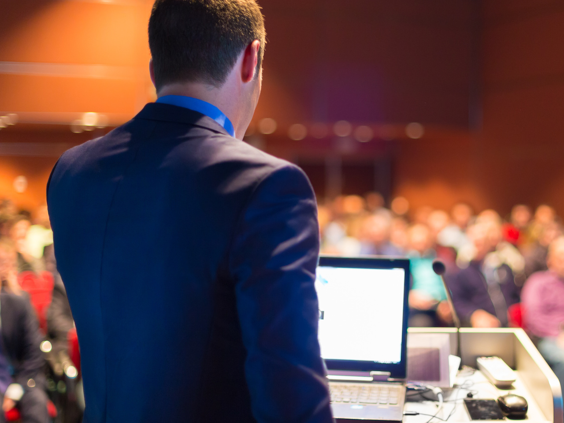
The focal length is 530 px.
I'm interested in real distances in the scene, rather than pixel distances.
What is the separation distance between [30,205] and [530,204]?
819 centimetres

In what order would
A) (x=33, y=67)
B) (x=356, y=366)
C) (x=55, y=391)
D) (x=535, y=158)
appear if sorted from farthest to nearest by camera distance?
1. (x=535, y=158)
2. (x=55, y=391)
3. (x=33, y=67)
4. (x=356, y=366)

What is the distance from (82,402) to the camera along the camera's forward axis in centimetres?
305

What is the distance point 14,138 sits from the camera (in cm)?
215

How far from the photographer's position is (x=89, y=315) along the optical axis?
0.83 metres

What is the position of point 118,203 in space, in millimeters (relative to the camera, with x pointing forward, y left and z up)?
(782, 238, 11)

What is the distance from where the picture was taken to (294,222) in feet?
2.32

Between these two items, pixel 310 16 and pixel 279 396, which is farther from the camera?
pixel 310 16

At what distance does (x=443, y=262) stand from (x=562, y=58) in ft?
25.0

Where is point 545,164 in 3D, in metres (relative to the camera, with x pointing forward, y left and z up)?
(8.36, -4.15, 0.75)

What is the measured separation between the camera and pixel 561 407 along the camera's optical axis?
4.76 feet

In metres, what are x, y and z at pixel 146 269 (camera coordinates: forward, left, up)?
(0.75, 0.19, -0.08)

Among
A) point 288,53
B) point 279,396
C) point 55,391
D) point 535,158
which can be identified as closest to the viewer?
point 279,396

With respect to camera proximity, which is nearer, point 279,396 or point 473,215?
point 279,396

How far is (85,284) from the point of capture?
2.70ft

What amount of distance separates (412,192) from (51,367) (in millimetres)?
9260

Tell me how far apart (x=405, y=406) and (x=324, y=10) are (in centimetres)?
653

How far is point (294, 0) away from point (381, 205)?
199 inches

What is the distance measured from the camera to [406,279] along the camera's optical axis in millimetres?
1620

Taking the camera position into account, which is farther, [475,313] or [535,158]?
[535,158]

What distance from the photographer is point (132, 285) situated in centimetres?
76

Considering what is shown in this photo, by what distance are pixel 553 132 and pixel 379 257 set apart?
7766 millimetres

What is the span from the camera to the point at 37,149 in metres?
2.21
